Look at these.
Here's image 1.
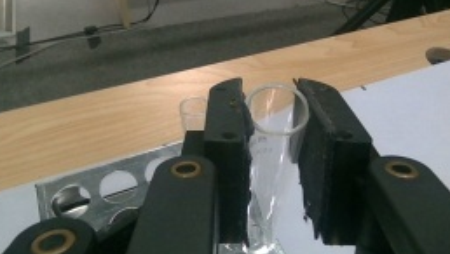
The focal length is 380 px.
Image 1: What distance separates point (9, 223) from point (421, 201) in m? 0.27 m or so.
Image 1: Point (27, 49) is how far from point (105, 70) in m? My estimate is 0.34 m.
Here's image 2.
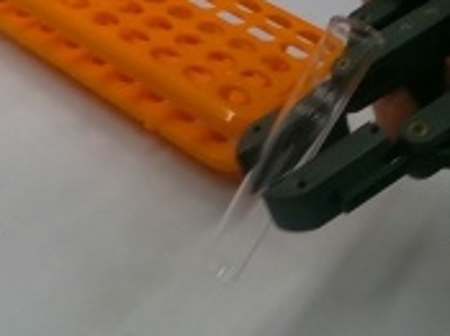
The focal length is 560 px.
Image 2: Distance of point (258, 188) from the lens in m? That's 0.17 m.
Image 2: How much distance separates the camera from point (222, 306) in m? Maybe 0.25 m.
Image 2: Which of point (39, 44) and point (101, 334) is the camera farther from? I think point (39, 44).
